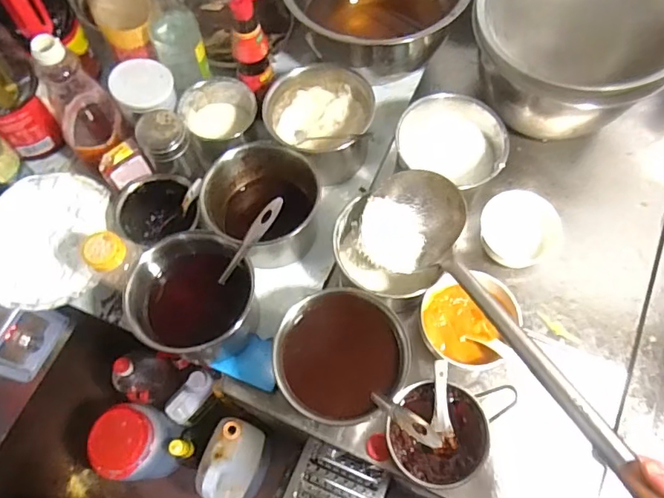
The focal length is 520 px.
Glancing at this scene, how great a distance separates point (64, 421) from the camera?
1.470 m

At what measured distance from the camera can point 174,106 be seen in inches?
31.29

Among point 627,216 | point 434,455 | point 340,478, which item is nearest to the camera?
point 434,455

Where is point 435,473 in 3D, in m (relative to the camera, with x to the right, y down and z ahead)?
(0.127, 0.274, 0.630)

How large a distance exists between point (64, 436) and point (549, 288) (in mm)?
1364

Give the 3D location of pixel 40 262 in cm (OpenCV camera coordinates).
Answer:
(-40.3, 1.9, 73.3)

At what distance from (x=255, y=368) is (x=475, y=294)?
319mm

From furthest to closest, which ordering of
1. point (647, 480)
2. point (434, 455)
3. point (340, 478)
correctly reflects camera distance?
point (340, 478) > point (434, 455) > point (647, 480)

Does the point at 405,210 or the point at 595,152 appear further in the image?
the point at 595,152

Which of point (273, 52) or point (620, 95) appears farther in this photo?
point (273, 52)

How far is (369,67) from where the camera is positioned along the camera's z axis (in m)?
0.846

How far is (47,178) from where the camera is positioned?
77.3cm

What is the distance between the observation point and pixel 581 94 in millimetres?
736

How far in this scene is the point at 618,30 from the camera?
0.797 m

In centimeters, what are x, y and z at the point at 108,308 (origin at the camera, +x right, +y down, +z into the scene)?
(-32.1, 8.6, 76.0)

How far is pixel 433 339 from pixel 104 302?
0.468 m

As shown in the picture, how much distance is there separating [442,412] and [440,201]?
0.266m

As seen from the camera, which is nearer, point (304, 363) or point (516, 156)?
point (304, 363)

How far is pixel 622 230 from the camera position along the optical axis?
2.634 feet

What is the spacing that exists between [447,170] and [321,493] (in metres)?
1.015

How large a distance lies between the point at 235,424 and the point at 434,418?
663 mm

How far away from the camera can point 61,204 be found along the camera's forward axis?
2.480 feet

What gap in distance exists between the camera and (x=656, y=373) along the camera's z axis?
2.347 feet
